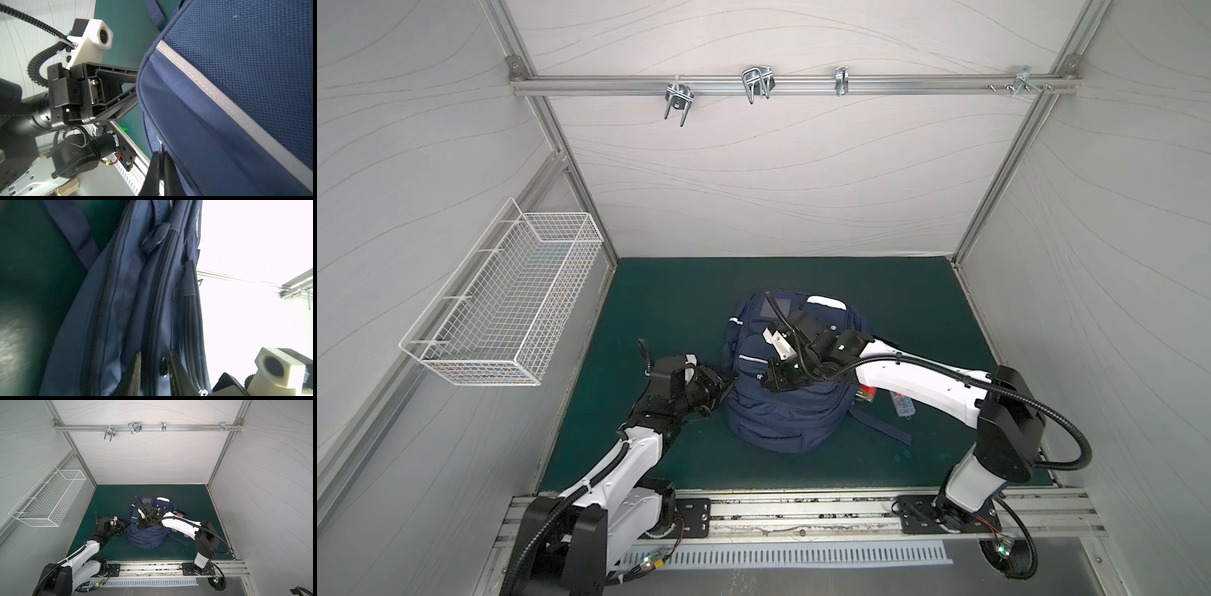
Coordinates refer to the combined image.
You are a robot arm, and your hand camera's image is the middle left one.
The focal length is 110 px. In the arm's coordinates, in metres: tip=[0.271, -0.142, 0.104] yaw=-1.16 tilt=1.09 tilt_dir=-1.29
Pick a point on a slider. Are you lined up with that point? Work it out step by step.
Slider: pixel (164, 366)
Going straight down, the gripper lands at: (155, 357)
Offset right in the picture ≈ -0.003 m
Offset up in the picture ≈ -0.002 m
Picture right, in the arm's axes = (cos(yaw), sin(yaw)) = (cos(-1.16), sin(-1.16)) = (0.399, -0.917)
Picture up, in the arm's axes = (-sin(yaw), cos(yaw)) = (0.917, 0.399)
Move = offset right × picture right + offset up × picture up = -0.003 × (0.399, -0.917) + (-0.002) × (0.917, 0.399) = (-0.003, 0.002) m
Goal = tip + move = (0.271, -0.142) + (-0.003, 0.002) = (0.268, -0.140) m
Length of the move = √((-0.003)² + 0.002²) = 0.004 m
Lined up (within 0.02 m)? 0.004 < 0.02, so yes
